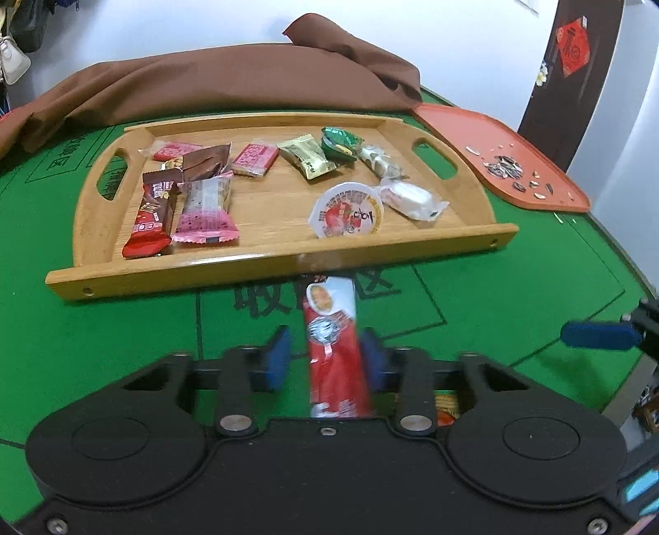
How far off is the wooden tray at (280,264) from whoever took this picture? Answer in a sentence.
The wooden tray at (280,264) has a depth from the camera of 0.191 m.
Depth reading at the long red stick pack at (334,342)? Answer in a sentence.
The distance between the lens and the long red stick pack at (334,342) is 0.156 m.
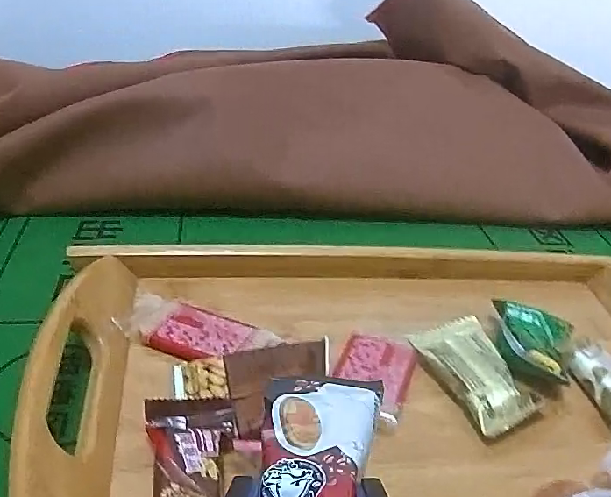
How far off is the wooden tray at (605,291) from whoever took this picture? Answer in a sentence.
The wooden tray at (605,291) has a depth from the camera of 0.410 m.
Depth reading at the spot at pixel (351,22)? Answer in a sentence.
The distance between the lens and the spot at pixel (351,22) is 0.972 m.
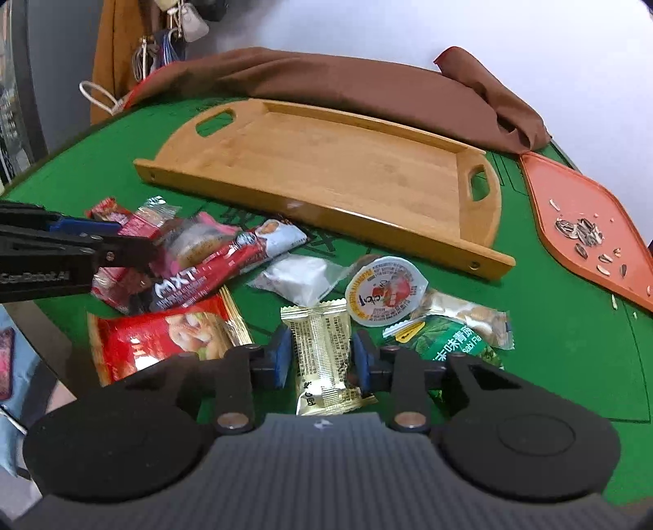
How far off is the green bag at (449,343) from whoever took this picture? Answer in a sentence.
The green bag at (449,343) has a depth from the camera of 0.157 m.
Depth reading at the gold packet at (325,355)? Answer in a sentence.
The distance between the lens and the gold packet at (325,355) is 0.138 m.
